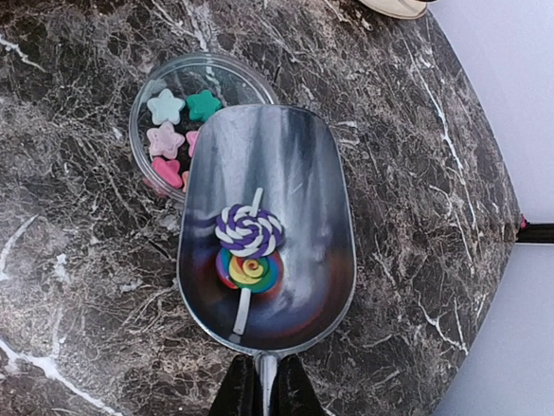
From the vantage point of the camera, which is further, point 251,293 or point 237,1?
point 237,1

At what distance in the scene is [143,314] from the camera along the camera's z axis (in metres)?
0.195

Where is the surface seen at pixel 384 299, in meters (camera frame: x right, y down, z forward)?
(0.107, 0.091, 0.301)

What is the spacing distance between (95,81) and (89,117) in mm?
26

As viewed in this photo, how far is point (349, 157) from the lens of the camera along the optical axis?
283 mm

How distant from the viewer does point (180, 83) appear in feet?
0.693

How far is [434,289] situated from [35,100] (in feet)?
1.382

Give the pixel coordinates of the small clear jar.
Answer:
[151, 80]

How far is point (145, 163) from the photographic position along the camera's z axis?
0.634ft

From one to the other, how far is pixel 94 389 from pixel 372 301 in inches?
9.80

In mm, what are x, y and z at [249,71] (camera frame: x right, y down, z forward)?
(-21, -106, 237)

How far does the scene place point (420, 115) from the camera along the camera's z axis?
0.342 metres

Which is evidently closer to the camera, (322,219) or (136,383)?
(322,219)

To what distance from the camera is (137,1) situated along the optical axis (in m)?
0.194

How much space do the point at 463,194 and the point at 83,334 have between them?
0.438m

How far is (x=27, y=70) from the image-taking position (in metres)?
0.158

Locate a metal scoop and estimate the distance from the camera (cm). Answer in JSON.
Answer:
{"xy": [292, 165], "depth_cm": 12.8}

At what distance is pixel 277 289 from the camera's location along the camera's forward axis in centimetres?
11.0

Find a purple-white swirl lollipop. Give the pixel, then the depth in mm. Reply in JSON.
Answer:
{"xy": [250, 229], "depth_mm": 117}

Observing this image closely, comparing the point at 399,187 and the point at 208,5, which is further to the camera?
the point at 399,187
